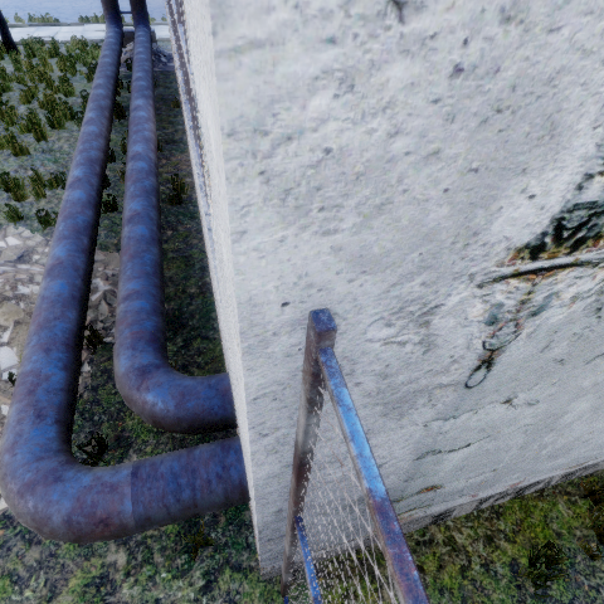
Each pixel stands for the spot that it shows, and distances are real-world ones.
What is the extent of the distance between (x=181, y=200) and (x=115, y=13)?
10.7 metres

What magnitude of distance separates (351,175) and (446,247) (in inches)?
19.0

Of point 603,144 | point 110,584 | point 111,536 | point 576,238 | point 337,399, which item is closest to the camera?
point 337,399

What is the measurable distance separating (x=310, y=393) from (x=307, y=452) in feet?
1.55

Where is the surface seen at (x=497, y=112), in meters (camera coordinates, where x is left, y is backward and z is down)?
(-0.50, -1.00, -0.48)

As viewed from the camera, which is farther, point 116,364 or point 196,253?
point 196,253

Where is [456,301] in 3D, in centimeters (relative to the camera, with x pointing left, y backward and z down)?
(-60, -156, -1)

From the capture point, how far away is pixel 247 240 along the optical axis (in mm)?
1078

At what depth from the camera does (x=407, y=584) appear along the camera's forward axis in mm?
825

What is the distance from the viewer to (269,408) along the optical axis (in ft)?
5.78

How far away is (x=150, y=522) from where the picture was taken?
3.49 m

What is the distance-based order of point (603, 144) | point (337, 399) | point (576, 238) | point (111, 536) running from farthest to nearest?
point (111, 536)
point (576, 238)
point (603, 144)
point (337, 399)

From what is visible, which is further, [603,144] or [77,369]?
[77,369]

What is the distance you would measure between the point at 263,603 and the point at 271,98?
4640 mm

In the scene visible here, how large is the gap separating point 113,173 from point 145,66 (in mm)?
3987

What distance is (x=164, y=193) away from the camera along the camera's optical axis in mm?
8858

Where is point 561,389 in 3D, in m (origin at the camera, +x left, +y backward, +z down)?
(-1.66, -2.62, 0.55)

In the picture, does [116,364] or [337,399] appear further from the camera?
[116,364]

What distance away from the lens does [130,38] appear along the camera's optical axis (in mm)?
16085

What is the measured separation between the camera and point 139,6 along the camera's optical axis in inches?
549

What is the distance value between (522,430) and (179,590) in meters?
3.53

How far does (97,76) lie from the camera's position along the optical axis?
1026cm

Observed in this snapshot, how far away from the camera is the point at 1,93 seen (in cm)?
1214
